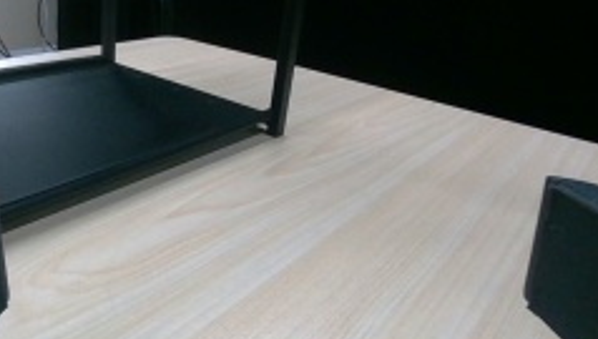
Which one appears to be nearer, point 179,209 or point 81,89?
point 179,209

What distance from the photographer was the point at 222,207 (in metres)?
0.278

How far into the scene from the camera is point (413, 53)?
1.068 meters

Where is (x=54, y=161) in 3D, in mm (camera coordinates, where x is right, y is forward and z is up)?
(-133, 281, 4)

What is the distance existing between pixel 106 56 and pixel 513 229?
34.9 centimetres

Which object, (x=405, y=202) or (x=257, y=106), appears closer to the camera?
(x=405, y=202)

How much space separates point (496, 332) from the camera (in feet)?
0.730

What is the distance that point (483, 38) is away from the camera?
99.2 centimetres

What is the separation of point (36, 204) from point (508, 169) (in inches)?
11.88

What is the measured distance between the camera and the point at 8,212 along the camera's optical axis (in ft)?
0.742

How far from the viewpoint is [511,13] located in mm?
958

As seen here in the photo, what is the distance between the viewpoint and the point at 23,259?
21.1cm

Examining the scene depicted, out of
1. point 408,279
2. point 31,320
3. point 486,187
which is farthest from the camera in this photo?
point 486,187

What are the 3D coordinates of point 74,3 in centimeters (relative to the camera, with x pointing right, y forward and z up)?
(-58.6, 134.8, 43.4)

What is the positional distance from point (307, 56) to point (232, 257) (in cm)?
100.6

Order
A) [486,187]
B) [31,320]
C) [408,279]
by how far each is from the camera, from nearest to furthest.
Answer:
1. [31,320]
2. [408,279]
3. [486,187]

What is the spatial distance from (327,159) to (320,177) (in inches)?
1.15

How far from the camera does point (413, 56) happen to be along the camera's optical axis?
1.069 metres

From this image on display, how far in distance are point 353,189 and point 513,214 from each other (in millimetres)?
89

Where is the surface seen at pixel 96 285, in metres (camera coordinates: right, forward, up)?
(-0.079, 0.205, -0.045)

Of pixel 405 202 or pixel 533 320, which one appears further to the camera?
pixel 405 202

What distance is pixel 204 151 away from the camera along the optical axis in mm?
337

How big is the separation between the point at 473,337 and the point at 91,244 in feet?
0.518
